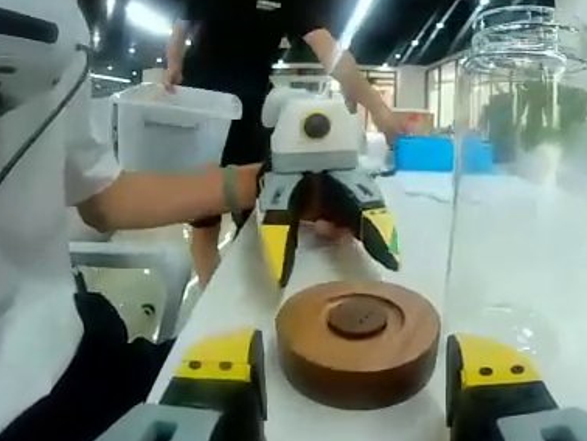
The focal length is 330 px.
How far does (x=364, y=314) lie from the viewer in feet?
0.455

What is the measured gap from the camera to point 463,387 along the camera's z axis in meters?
0.070

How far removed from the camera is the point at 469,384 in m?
0.070

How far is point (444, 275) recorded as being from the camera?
23.3 centimetres

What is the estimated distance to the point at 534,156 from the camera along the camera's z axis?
0.099 metres

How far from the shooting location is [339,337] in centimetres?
13.0

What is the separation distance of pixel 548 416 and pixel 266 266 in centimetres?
22.9

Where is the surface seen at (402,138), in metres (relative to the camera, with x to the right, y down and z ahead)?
(0.251, -0.188, 0.718)

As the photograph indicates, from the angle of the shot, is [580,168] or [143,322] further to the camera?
[143,322]

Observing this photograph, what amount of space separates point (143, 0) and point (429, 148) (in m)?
4.891

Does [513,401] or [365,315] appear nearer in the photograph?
[513,401]

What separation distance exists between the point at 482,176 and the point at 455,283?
57 millimetres

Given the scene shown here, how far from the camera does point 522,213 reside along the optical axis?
10.9 centimetres

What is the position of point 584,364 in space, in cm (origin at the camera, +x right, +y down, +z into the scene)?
(14.0, 8.3, 10.8)

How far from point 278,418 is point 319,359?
0.106 ft

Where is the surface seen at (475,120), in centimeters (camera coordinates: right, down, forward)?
(7.4, -4.0, 11.6)

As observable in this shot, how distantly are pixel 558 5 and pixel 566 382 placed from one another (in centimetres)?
398.6

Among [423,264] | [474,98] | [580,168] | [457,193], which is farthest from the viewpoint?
[423,264]

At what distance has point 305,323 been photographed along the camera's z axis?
0.138 meters

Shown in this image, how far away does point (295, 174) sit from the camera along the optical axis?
0.273 meters

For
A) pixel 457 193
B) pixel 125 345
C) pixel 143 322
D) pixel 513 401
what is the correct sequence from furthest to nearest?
pixel 143 322 → pixel 125 345 → pixel 457 193 → pixel 513 401

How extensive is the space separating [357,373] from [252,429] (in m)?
0.054

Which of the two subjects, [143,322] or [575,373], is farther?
[143,322]
